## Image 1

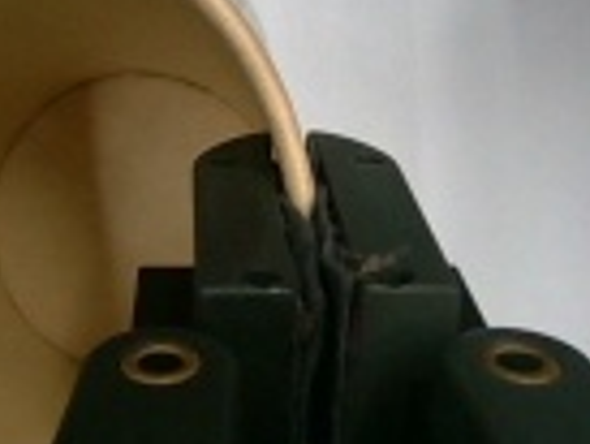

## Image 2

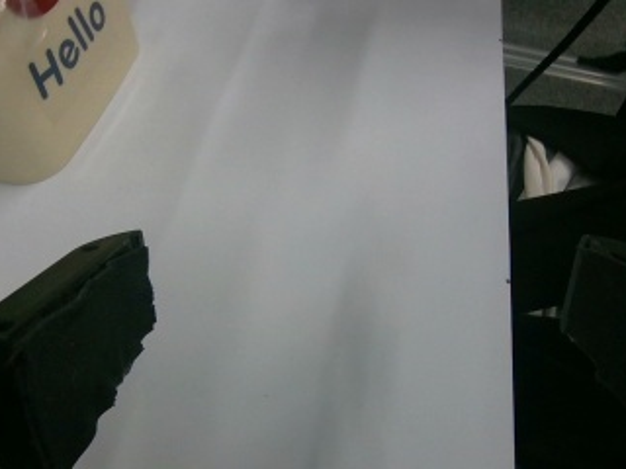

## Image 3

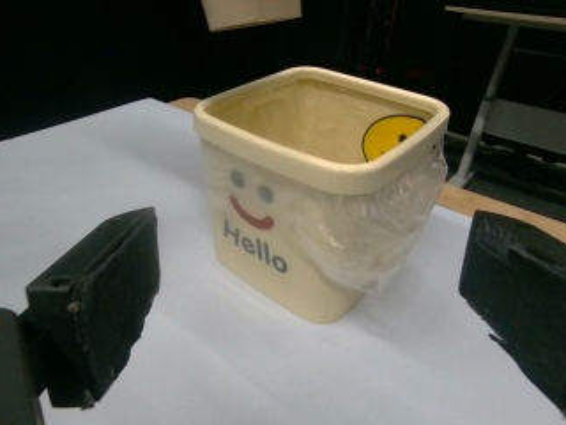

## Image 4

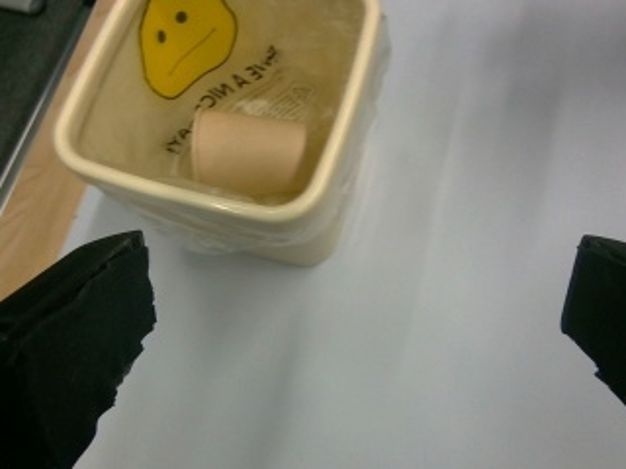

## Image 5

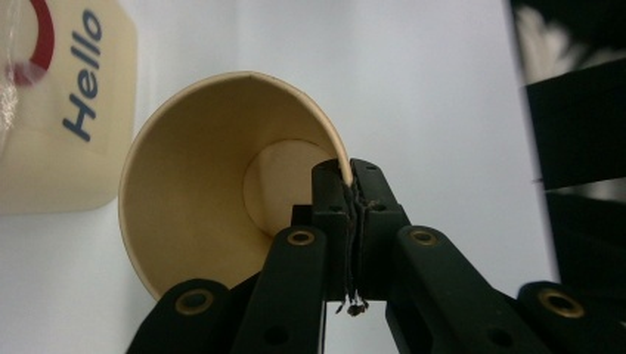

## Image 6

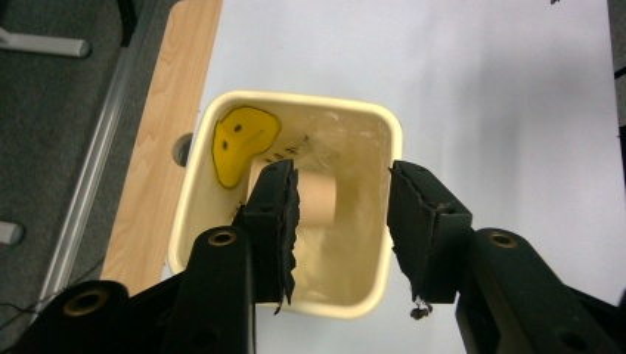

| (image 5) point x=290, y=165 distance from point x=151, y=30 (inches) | 5 |
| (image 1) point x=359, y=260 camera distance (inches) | 3 |
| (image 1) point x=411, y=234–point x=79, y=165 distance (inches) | 5 |
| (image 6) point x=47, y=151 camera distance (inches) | 47 |
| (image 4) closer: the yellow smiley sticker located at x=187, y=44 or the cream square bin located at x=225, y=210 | cream square bin |
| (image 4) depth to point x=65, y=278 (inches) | 3 |
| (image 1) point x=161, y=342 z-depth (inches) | 3 |
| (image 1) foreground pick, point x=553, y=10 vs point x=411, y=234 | point x=411, y=234 |
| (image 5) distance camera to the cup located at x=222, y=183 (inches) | 7 |
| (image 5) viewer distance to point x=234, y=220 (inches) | 7 |
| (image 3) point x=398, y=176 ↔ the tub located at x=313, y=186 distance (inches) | 2 |
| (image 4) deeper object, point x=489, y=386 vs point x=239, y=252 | point x=239, y=252 |
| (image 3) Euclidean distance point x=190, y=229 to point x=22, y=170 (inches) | 10 |
